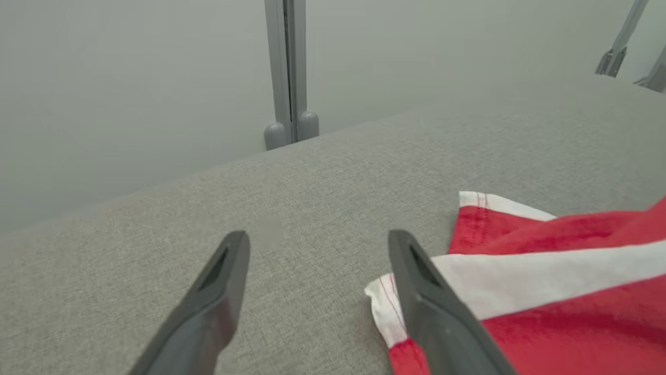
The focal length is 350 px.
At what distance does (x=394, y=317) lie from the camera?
0.541 ft

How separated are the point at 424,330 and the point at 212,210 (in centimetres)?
22.7

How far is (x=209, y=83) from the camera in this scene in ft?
1.783

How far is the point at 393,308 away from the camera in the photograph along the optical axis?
167 mm

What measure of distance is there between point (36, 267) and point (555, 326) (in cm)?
31.3

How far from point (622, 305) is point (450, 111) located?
311 mm

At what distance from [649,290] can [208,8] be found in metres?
0.543

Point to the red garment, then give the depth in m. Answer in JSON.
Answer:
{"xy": [585, 328], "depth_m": 0.144}

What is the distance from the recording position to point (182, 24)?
483mm

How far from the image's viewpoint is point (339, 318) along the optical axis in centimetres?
19.0

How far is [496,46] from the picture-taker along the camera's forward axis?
824 millimetres

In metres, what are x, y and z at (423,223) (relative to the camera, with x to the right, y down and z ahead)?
(0.064, 0.026, 0.250)

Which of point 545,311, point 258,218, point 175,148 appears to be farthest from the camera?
point 175,148

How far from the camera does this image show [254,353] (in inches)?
6.84

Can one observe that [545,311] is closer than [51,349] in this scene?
Yes

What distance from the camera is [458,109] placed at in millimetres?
423

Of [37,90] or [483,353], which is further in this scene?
[37,90]

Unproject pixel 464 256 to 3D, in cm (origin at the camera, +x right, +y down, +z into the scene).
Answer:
(6.6, 3.5, 17.6)
